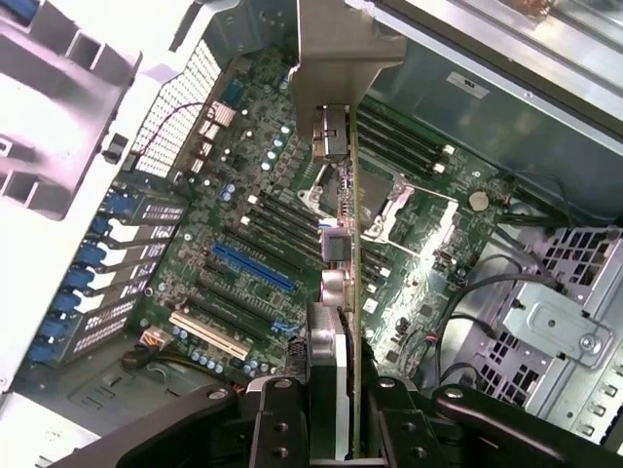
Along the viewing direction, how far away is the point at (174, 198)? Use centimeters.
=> The point at (174, 198) sits about 35.5cm away.
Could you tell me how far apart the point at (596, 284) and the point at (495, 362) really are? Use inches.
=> About 4.8in.
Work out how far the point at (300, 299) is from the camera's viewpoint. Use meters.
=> The depth is 0.390m.
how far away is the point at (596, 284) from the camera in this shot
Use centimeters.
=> It's about 31.1cm away.
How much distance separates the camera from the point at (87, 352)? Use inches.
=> 12.8in from the camera.
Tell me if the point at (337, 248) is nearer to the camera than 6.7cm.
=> no
